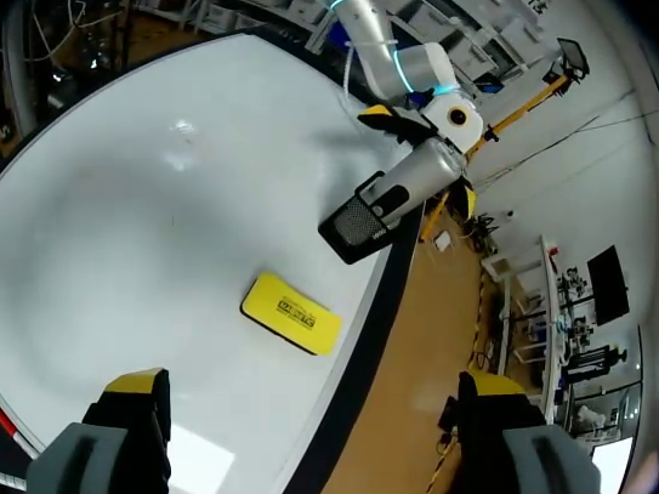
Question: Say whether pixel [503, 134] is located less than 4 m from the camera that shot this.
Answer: yep

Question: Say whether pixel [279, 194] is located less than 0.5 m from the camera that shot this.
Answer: yep

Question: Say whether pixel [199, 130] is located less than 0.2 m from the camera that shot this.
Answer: nope

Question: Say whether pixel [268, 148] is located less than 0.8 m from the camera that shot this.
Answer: yep

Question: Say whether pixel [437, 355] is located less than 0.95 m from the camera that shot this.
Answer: nope

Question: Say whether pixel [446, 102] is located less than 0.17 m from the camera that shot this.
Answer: nope

